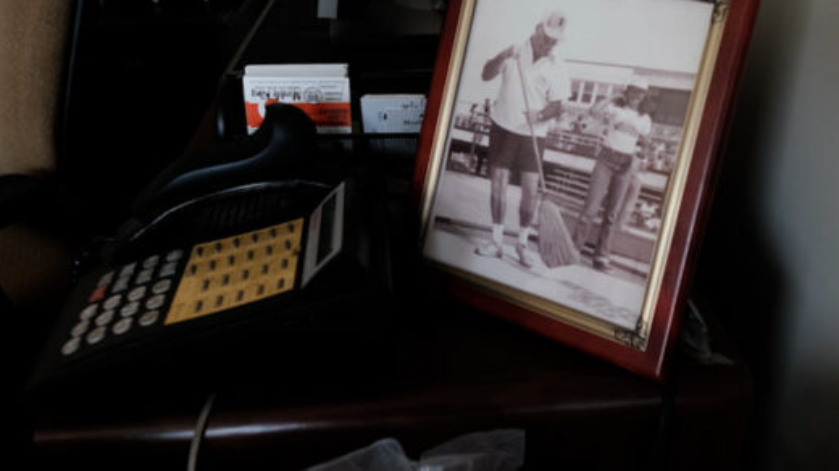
How far is the black desk telephone @ (221,257) from where the picture was taken in cm? Format: JSON

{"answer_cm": 57.2}

What's the camera depth reading for the framed photograph @ (580,137) in cm? Format: JSON

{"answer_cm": 56.6}

Estimate the real-world distance between the framed photograph @ (580,137) and the white paper on desk @ (300,94). Answer in cm. Format: JSON

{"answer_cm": 29.2}

dist the point at (447,131) to the black desk telephone @ (221,257) in cm? Format: JSON

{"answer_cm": 18.6}

What's the distance to the white paper on desk @ (300,94) from the camera position in cm? Format: JSON

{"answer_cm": 73.6}

